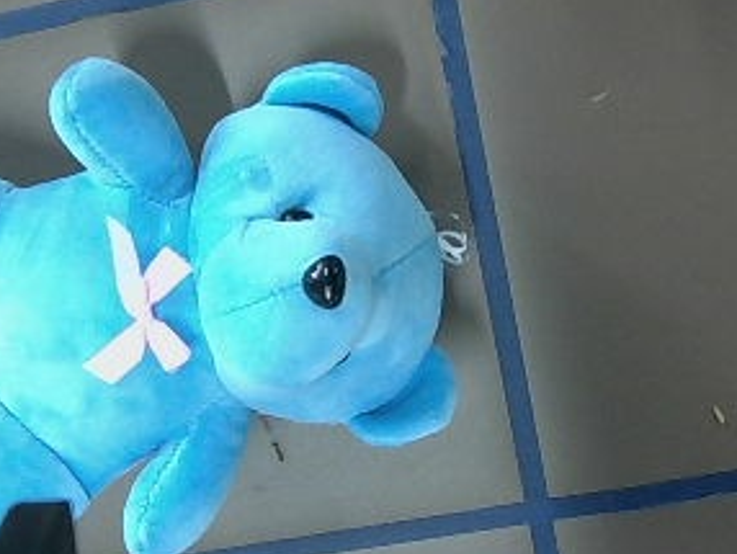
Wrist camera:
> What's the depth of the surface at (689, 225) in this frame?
It's about 45.4 cm away.
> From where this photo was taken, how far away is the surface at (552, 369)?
I'd say 46.9 cm.
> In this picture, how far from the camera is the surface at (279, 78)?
Around 43.2 cm.
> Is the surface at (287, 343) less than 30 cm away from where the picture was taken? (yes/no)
No.
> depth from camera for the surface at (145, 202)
Roughly 42.0 cm from the viewpoint.
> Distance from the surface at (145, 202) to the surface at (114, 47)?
Straight line: 7.6 cm.
